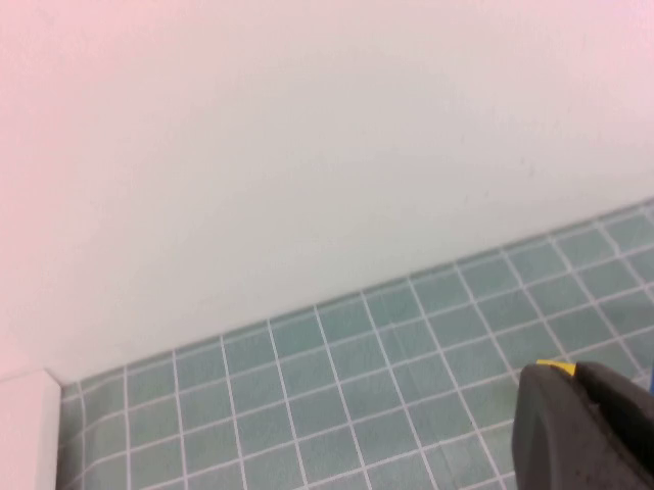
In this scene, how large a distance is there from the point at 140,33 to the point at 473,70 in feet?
0.83

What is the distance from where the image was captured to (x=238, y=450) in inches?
21.76

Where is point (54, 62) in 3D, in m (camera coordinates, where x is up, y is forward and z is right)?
(0.121, 0.401, -0.176)

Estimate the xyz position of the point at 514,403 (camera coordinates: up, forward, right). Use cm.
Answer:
(-13.1, 53.7, 15.9)

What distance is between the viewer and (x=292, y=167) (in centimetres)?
51.9

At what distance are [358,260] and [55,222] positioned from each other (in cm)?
28.0

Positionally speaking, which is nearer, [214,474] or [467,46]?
[467,46]

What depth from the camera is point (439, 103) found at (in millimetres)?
512

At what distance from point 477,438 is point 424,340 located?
110 mm

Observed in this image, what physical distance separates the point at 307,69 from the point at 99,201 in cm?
19.3

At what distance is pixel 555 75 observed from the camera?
523mm

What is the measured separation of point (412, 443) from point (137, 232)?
29.3 cm

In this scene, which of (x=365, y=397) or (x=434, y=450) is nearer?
(x=434, y=450)

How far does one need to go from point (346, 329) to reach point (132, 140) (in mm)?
283

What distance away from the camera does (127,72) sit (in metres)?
0.42

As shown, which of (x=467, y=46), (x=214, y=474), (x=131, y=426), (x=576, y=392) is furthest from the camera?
(x=131, y=426)

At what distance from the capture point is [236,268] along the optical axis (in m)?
0.59

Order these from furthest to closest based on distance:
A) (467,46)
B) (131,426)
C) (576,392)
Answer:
(131,426) → (467,46) → (576,392)

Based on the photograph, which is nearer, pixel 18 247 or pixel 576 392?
pixel 576 392

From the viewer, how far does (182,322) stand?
62.3 cm

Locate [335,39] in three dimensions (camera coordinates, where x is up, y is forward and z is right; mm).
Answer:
(151, 443, 4)

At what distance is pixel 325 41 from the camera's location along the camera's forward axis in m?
0.44

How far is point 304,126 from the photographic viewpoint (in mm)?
491
